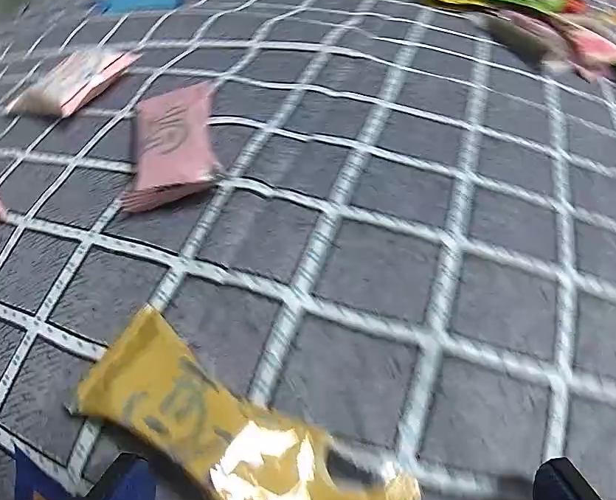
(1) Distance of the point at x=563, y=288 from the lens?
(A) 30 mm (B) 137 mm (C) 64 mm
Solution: (B) 137 mm
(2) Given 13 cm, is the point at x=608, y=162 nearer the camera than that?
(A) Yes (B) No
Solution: (B) No
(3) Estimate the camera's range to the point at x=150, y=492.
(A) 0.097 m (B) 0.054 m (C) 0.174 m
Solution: (A) 0.097 m
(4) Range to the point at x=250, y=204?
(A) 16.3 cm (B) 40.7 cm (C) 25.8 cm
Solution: (A) 16.3 cm
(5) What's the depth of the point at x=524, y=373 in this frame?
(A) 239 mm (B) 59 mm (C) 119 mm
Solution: (C) 119 mm
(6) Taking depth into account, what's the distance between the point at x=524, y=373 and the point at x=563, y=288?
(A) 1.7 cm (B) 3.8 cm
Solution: (B) 3.8 cm
